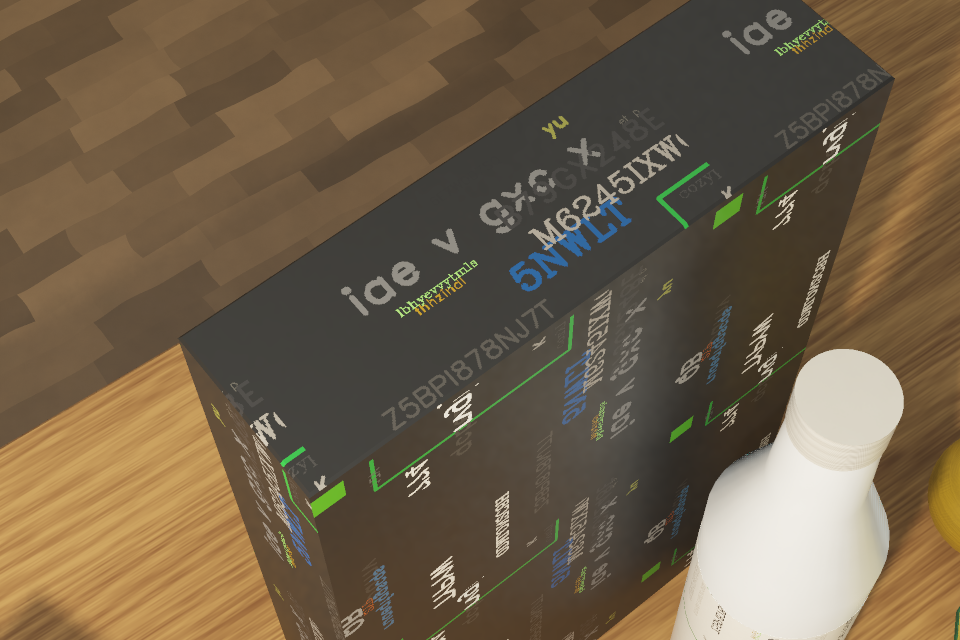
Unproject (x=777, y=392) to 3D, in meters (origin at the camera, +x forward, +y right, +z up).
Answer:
(0.568, 0.104, -0.025)

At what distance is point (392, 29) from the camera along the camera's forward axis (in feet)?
5.214

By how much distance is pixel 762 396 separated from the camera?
0.558 m

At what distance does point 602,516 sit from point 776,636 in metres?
0.070

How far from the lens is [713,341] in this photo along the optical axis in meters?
0.480

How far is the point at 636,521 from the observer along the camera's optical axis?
0.565m

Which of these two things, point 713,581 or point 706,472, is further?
point 706,472

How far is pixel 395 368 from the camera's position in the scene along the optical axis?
38.3 centimetres

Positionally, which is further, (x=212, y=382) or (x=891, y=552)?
(x=891, y=552)

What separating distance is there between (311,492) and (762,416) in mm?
252

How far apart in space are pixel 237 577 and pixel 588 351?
29.8 centimetres

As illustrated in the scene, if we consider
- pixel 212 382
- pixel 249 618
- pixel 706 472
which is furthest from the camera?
pixel 249 618

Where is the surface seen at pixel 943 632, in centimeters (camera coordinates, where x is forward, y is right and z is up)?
(65.3, 18.7, -12.6)

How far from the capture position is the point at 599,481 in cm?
50.3

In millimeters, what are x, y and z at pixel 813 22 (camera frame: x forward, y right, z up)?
(433, 89, 80)

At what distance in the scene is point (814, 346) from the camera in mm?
719

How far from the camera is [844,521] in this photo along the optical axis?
487 mm

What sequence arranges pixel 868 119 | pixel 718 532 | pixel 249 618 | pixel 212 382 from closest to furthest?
pixel 212 382, pixel 868 119, pixel 718 532, pixel 249 618

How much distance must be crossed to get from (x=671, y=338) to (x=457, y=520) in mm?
78

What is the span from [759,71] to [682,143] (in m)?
0.032

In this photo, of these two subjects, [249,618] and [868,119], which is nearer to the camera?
[868,119]

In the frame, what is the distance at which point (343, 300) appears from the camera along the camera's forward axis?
39.2 centimetres

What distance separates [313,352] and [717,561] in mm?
192
